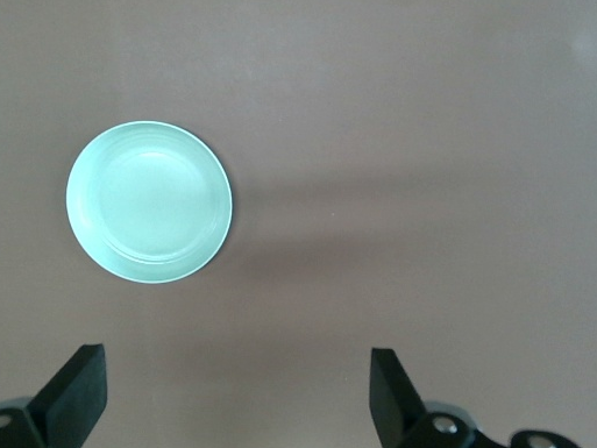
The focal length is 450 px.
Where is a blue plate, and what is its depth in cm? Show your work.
Location: (148, 187)
Opposite edges: (66, 202), (231, 202)
Size in the image = 231 - 66 = 165 px
Real size: about 19.7 cm
Depth = focal length * real size / size in the image = 450 * 19.7 / 165 = 53.7 cm
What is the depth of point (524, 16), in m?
0.519
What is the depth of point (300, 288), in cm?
57.8
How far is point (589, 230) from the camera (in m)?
0.562
